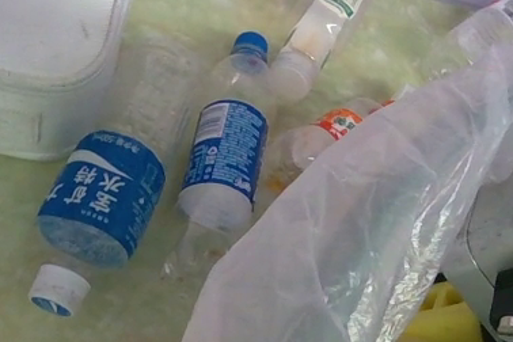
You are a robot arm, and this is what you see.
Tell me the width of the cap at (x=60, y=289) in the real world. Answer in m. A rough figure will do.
around 0.03 metres
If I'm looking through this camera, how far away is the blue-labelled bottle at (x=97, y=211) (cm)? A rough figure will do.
around 32 centimetres
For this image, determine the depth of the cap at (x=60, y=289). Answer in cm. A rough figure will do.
around 31 centimetres
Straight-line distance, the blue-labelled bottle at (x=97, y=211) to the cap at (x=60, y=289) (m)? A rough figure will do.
around 0.05 metres
